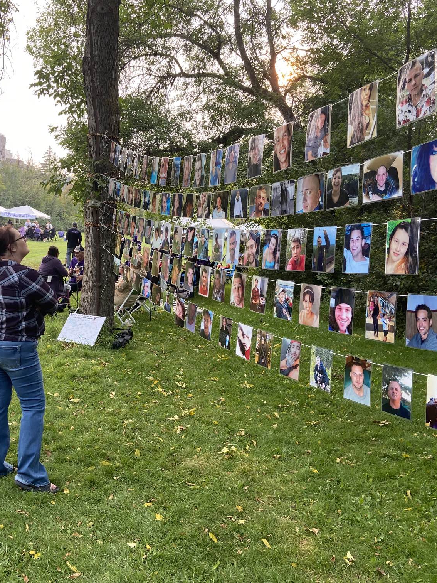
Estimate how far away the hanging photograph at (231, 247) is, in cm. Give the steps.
Endpoints: (233, 229), (230, 264)
Actual size ≈ 33.5 cm
Apparent size = √((233 - 230)² + (264 - 229)²) = 35 px
Focal length ≈ 440 px
Depth = focal length · actual size / apparent size = 440 · 33.5 / 35 = 421.1 cm
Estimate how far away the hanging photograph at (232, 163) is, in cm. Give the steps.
Endpoints: (232, 144), (228, 183)
Actual size ≈ 35.2 cm
Apparent size = √((232 - 228)² + (183 - 144)²) = 39 px
Depth = focal length · actual size / apparent size = 440 · 35.2 / 39 = 397.1 cm
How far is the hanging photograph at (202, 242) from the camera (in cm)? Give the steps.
Endpoints: (204, 228), (202, 260)
Actual size ≈ 33.5 cm
Apparent size = √((204 - 202)² + (260 - 228)²) = 32 px
Depth = focal length · actual size / apparent size = 440 · 33.5 / 32 = 460.6 cm
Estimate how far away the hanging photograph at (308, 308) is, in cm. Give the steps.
Endpoints: (311, 284), (308, 326)
Actual size ≈ 32.7 cm
Apparent size = √((311 - 308)² + (326 - 284)²) = 42 px
Depth = focal length · actual size / apparent size = 440 · 32.7 / 42 = 342.6 cm
